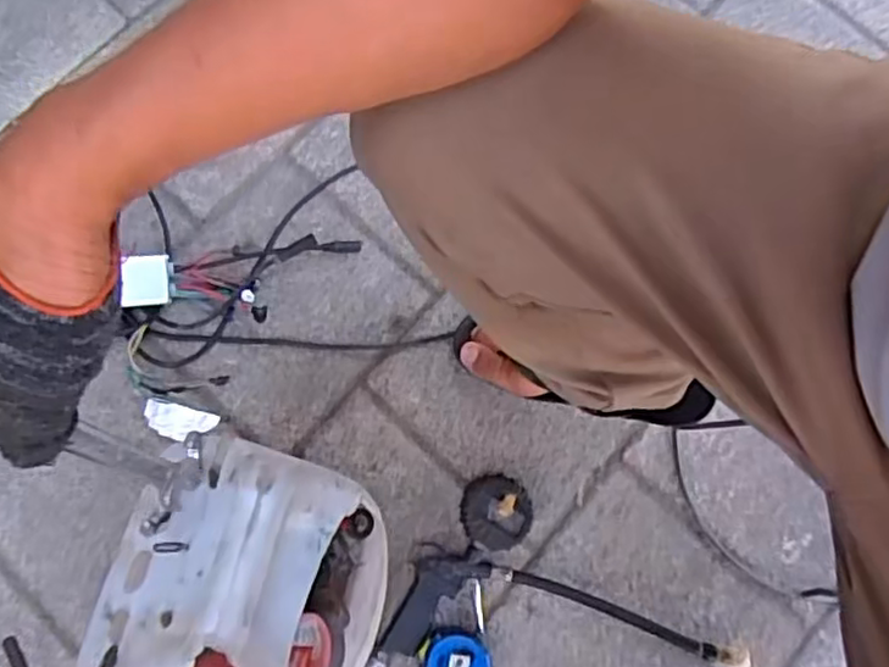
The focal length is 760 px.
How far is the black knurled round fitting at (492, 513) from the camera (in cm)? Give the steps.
Edge pixels: (494, 473), (494, 553)
Physical size ≈ 8.2 cm
Size in pixels = 553 - 473 = 80 px
Distance from the camera = focal length × physical size / size in pixels = 760 × 8.2 / 80 = 77.9 cm
